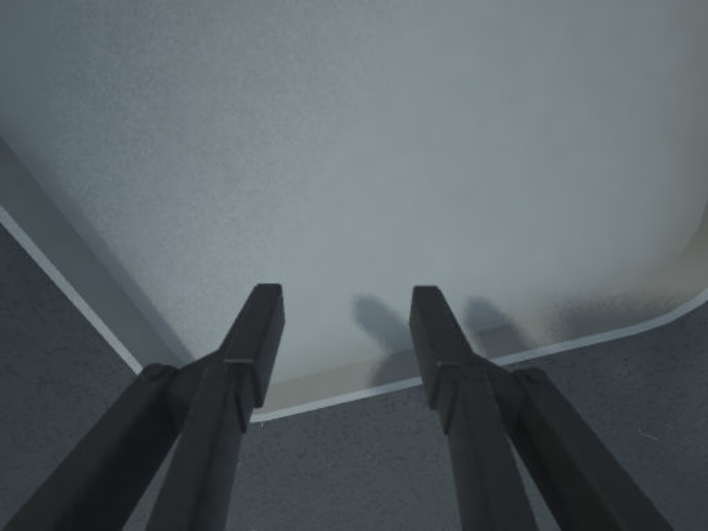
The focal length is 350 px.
How far back from the lens is the tray at column 358, row 173?
A) 52 centimeters B) 27 centimeters C) 14 centimeters D) 99 centimeters
C
Check whether the distance from the camera to the point at column 668, row 268 is below 40 centimeters.
A) No B) Yes
B
From where the camera is, is the point at column 531, row 281 the more distant one compared to the point at column 224, row 168?
A) No B) Yes
B
what is distance between the tray at column 358, row 173 and the point at column 224, row 168
A) 3 centimeters B) 5 centimeters
B
If I drew a straight line from the point at column 20, row 480 to the point at column 564, row 190, how long would it be?
A) 70 centimeters B) 39 centimeters
B
The point at column 519, row 263: more than 29 centimeters from the lens or not?
A) No B) Yes
A
I want to know how far the point at column 20, row 480 is from the camera.
A) 25 centimeters B) 44 centimeters
A
I'd like the distance from the camera to the point at column 564, row 190.
A) 14 centimeters B) 7 centimeters C) 1 centimeter D) 3 centimeters
A
